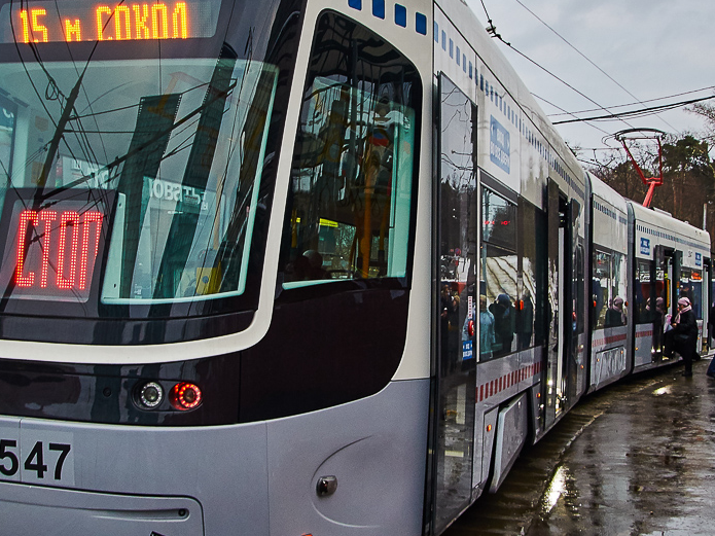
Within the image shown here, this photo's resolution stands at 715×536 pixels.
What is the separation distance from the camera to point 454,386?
4.53 meters

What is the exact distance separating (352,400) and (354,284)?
487 millimetres

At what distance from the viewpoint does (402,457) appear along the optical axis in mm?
4058

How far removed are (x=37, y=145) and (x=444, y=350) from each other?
2061mm

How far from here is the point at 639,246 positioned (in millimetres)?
15571

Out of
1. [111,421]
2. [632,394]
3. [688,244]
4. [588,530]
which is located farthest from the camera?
[688,244]

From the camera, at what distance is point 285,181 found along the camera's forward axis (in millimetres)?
3581

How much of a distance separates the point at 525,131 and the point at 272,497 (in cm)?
421

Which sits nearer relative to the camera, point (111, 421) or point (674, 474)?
point (111, 421)

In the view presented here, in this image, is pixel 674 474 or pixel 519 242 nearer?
pixel 519 242

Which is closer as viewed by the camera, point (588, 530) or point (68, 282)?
point (68, 282)

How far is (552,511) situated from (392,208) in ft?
10.6

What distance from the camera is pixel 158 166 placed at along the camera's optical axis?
351cm

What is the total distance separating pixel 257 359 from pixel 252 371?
0.17 feet

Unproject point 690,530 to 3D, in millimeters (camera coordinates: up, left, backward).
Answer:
(-1695, -2155, -5972)

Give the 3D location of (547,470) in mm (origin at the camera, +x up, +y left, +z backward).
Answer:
(-1718, -1614, -7810)

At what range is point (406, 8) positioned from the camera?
4.28 metres

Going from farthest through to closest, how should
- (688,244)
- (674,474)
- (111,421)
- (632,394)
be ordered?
(688,244) > (632,394) > (674,474) > (111,421)

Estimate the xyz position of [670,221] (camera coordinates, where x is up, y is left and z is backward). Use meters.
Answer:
(0.95, -6.43, -18.78)

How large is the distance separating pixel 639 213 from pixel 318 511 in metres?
13.3

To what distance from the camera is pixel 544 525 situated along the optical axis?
6039 mm

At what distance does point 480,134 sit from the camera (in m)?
5.25

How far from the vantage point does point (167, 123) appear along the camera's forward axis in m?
3.54
